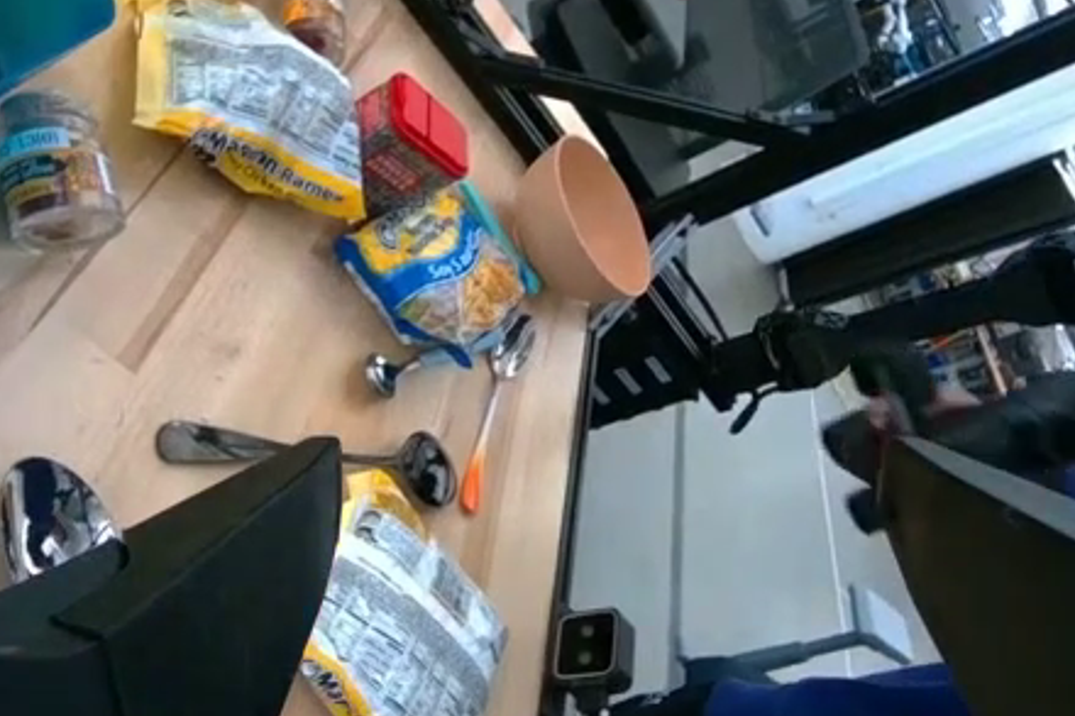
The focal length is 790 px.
Input: How is the ramen packet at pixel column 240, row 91 positioned relative to the camera? Give its x, y, z in cm, where the axes are x right, y down, z forward.
Output: (-15.3, -12.1, 39.8)
Input: What is the 3D position of the spice jar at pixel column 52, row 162 relative to the camera, given as x, y, z in cm with axes x right, y down, z forward?
Output: (-19.3, -6.6, 30.9)
